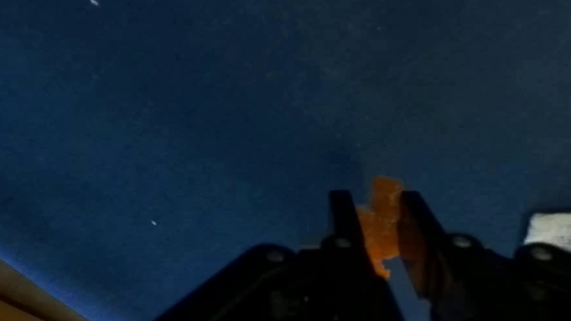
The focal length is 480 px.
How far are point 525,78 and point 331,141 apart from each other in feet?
0.256

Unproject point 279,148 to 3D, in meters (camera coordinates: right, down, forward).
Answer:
(-0.002, -0.005, 0.188)

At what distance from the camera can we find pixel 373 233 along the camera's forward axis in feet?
0.549

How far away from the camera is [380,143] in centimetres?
18.9

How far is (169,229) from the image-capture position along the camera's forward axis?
0.197 m

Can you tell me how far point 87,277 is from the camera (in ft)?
0.665

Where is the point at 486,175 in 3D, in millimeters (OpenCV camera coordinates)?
(82, 6, 193)

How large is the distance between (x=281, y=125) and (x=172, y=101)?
4.3 centimetres

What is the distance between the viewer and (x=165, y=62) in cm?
17.8

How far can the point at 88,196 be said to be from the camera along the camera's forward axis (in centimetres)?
19.3

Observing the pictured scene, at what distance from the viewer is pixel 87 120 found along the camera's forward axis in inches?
7.23

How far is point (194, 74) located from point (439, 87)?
0.307 ft

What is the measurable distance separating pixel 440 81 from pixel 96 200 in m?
0.144

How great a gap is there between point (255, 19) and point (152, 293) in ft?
0.401

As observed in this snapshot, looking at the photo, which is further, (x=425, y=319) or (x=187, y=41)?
(x=425, y=319)

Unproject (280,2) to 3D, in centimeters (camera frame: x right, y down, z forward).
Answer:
(-0.2, -5.7, 17.3)

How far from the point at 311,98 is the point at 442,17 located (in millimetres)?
56

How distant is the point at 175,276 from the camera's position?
20.3 centimetres

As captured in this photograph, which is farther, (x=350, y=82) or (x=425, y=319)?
(x=425, y=319)

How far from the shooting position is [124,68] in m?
0.178
